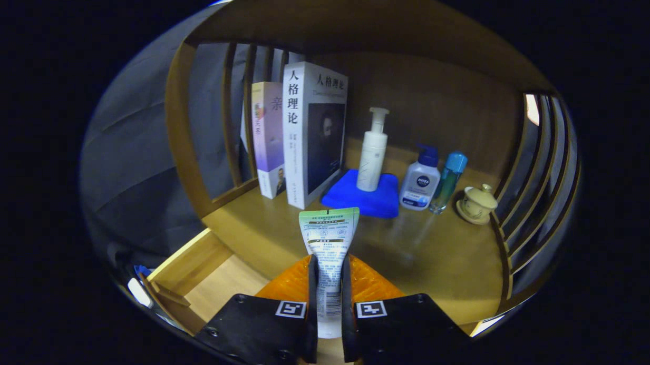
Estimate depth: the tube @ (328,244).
0.130m
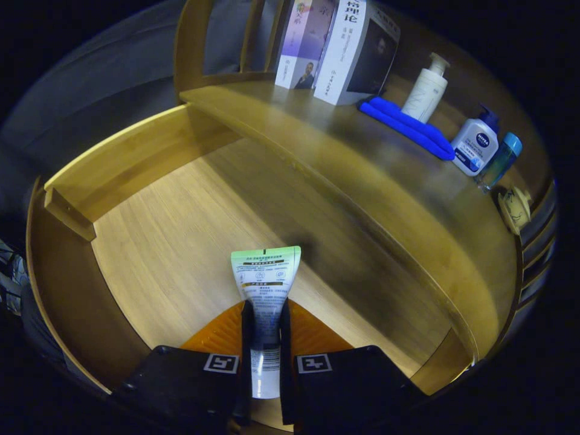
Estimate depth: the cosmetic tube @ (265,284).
0.128m
